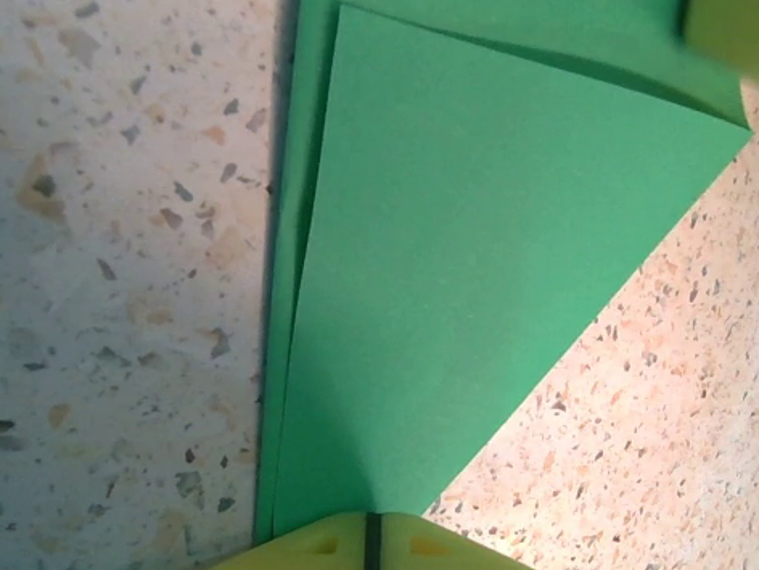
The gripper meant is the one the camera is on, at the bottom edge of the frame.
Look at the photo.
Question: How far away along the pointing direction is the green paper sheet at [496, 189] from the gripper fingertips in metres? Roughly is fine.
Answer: About 0.02 m.

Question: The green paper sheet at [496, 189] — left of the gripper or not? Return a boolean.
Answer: False

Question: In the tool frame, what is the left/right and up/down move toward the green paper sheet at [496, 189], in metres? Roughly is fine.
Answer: Right 0.02 m, then up 0.05 m.

